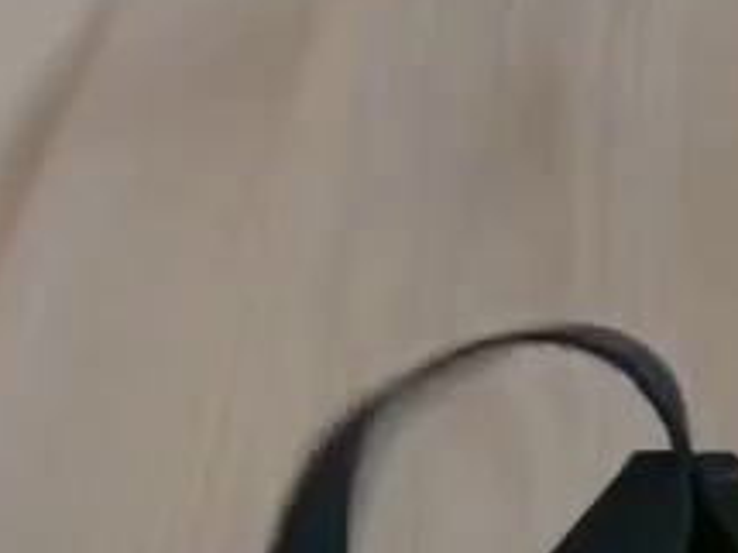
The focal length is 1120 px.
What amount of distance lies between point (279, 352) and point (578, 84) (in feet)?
0.33

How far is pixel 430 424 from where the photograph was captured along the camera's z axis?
21.5 centimetres

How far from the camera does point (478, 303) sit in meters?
0.23

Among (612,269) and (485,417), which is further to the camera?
(612,269)

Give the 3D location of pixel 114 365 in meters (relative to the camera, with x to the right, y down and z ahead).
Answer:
(-0.047, 0.017, 0.224)

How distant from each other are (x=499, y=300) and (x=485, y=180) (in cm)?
3.3

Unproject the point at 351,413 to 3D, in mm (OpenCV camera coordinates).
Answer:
(-2, 26, 216)

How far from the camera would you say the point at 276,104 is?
264 mm

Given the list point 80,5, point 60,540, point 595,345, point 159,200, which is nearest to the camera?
point 60,540

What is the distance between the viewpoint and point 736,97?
10.47 inches

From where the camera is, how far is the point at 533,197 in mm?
248

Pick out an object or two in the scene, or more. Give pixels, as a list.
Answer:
- black rubber band (369, 506)

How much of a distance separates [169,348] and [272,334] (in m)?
0.02

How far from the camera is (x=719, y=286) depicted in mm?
232

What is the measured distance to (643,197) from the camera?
0.812 feet

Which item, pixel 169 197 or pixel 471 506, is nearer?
pixel 471 506

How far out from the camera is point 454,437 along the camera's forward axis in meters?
0.21

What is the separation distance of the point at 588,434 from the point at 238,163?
9.9cm
